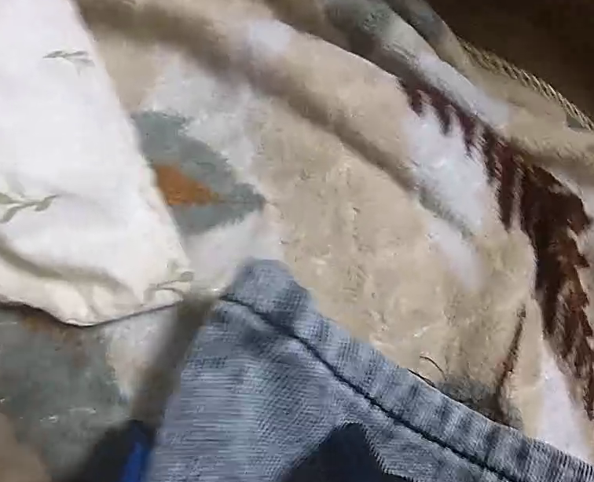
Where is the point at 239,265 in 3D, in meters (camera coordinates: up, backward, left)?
(-0.007, -0.141, 0.017)

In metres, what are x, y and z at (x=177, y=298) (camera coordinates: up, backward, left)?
(-0.015, -0.127, 0.032)

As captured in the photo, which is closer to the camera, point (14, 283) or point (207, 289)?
point (14, 283)

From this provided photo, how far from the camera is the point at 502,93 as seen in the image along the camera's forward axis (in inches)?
8.49

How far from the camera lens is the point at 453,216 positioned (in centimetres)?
17.4

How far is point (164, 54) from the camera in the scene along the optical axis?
16.1 cm

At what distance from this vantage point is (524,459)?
0.112m

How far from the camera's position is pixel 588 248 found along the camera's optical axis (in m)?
0.180

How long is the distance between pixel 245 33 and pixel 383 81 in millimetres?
55

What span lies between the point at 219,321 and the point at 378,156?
87 millimetres

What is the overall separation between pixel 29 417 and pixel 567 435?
184 millimetres

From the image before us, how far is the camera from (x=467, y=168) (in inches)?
7.05

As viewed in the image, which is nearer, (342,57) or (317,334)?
(317,334)

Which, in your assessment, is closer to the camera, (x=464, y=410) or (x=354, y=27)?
(x=464, y=410)

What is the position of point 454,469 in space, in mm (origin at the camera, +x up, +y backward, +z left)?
(-59, -113, -44)

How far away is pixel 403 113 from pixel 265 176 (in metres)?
0.059

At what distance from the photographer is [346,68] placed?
17.1cm

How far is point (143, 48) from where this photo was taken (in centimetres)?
16.0

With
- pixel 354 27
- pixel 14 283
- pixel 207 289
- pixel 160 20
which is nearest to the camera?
pixel 14 283

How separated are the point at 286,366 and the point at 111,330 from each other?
0.154 ft

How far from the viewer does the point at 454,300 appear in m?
0.159

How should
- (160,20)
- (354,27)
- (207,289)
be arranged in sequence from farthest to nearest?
(354,27) > (160,20) > (207,289)

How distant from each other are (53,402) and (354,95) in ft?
0.453
